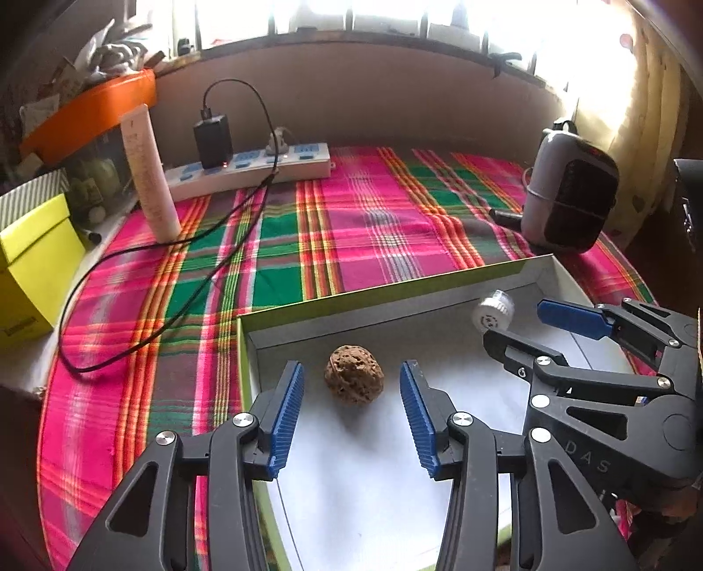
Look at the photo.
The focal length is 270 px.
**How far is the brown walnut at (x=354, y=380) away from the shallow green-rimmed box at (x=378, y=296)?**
5.3 centimeters

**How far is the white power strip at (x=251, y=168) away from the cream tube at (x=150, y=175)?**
13.5 centimeters

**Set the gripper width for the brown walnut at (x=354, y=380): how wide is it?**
2.8 centimeters

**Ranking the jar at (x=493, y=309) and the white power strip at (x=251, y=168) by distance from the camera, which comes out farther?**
the white power strip

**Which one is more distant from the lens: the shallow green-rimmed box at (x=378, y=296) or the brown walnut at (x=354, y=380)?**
the shallow green-rimmed box

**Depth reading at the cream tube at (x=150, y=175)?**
18.0 centimeters

